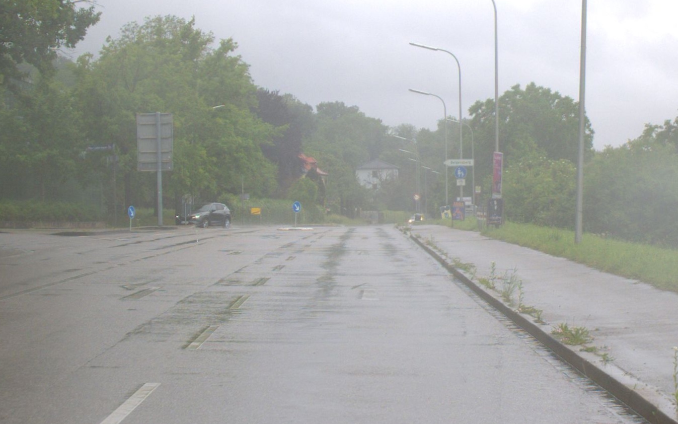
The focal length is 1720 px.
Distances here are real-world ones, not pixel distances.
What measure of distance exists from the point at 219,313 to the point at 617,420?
33.2ft

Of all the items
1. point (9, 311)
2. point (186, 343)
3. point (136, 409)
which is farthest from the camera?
point (9, 311)

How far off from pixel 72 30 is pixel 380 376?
44.9 meters

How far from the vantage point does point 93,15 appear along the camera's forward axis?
2338 inches

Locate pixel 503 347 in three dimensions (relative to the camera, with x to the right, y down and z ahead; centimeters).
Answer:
(163, 133, 1705)

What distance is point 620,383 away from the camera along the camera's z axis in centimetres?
1334

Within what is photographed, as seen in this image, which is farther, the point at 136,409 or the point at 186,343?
the point at 186,343

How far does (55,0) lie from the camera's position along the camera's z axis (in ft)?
159

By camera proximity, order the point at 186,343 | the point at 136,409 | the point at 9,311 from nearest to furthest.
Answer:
the point at 136,409 < the point at 186,343 < the point at 9,311

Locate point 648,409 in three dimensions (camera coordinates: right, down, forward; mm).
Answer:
(2143, 1360, 11914)

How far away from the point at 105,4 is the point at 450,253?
21.6m

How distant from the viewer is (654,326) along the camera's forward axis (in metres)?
17.8

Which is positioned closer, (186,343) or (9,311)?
(186,343)

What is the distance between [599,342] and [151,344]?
4.38 m

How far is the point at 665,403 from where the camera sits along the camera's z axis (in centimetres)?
1172

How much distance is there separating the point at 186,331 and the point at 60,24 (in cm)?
4048

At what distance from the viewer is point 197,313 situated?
21.0m

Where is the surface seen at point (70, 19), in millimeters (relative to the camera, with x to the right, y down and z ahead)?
(-8695, -6186, 55977)

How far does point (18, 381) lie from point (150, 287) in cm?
1337

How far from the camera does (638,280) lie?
2547cm

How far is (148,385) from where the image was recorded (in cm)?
1363

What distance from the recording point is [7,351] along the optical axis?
16.2 meters
